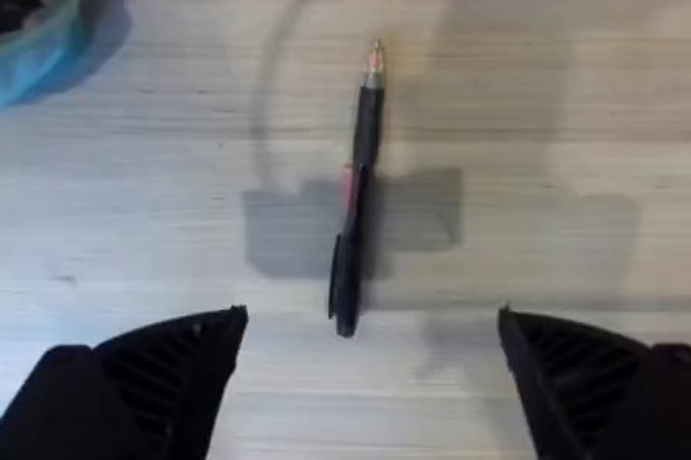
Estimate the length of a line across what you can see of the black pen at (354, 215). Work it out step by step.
True span ≈ 14.4 cm
Endpoints: (340, 334), (375, 44)
Span in the image = √((375 − 340)² + (334 − 44)²) = 292 px
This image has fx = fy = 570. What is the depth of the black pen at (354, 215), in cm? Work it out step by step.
Depth = focal length × true span / span in the image = 570 × 14.4 / 292 = 28.1 cm
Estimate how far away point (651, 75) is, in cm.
25.1
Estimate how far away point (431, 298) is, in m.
0.297
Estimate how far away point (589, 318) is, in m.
0.298
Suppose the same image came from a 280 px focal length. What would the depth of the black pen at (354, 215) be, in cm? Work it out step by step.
Depth = focal length × true span / span in the image = 280 × 14.4 / 292 = 13.8 cm
